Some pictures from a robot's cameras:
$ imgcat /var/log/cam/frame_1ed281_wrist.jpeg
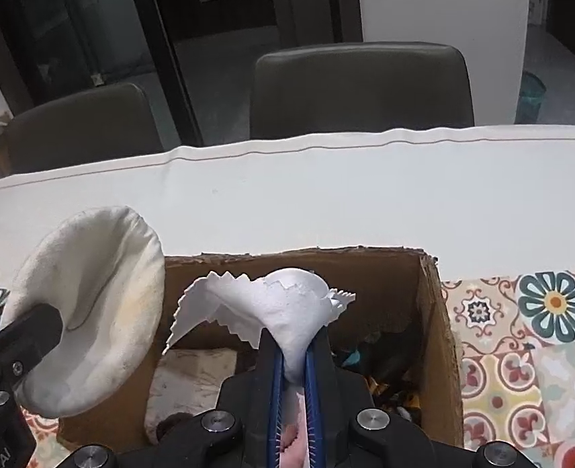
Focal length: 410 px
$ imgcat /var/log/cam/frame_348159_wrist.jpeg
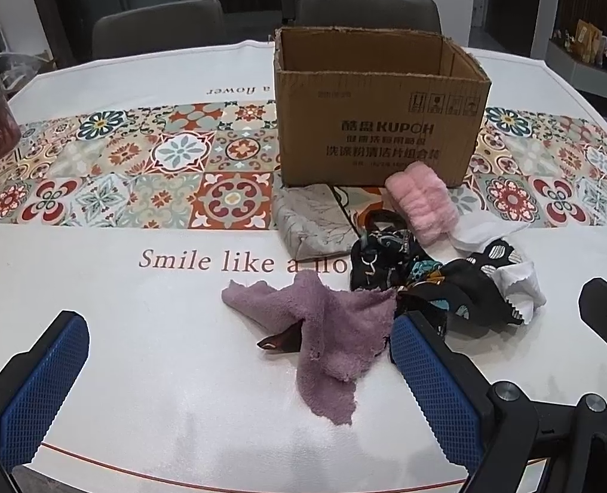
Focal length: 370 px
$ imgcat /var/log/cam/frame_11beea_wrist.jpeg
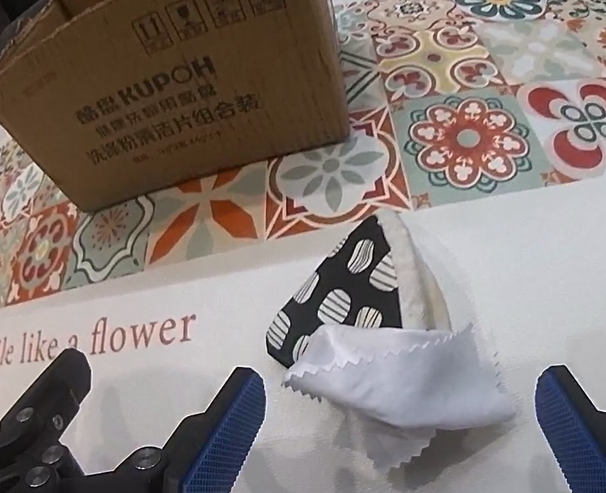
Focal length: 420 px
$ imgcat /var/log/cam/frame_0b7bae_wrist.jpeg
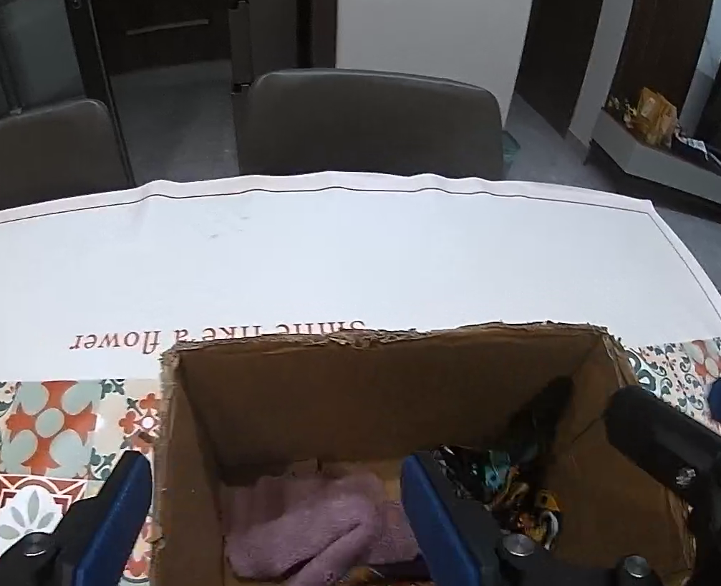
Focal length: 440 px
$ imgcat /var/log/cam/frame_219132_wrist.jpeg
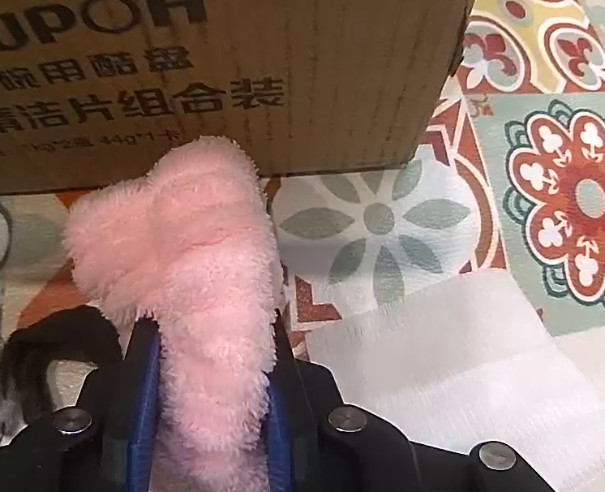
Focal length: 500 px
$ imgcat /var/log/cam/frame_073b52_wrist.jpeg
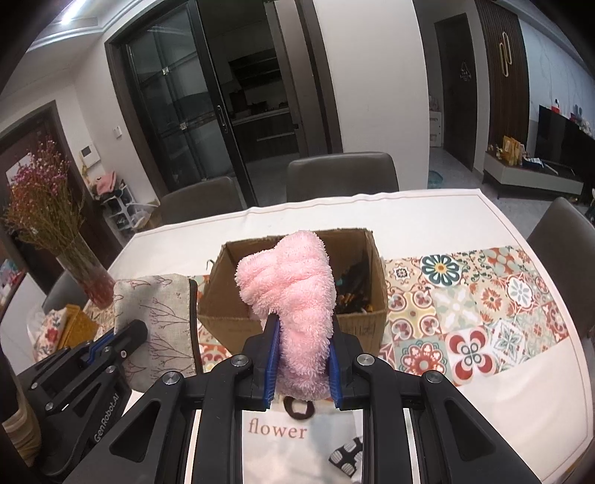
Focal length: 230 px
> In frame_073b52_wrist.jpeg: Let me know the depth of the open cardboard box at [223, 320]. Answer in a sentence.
The camera is separated from the open cardboard box at [223, 320] by 26 cm.
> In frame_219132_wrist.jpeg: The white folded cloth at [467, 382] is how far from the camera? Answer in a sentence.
The picture puts the white folded cloth at [467, 382] at a depth of 14 cm.
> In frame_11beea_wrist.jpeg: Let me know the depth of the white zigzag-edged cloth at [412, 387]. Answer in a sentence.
The picture puts the white zigzag-edged cloth at [412, 387] at a depth of 14 cm.
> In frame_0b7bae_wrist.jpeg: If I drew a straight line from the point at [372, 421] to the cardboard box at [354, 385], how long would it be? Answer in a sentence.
The distance from the point at [372, 421] to the cardboard box at [354, 385] is 4 cm.
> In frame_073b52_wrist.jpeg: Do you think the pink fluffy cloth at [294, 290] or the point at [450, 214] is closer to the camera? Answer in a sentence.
Comparing the pink fluffy cloth at [294, 290] with the point at [450, 214], the nearer to the camera is the pink fluffy cloth at [294, 290].
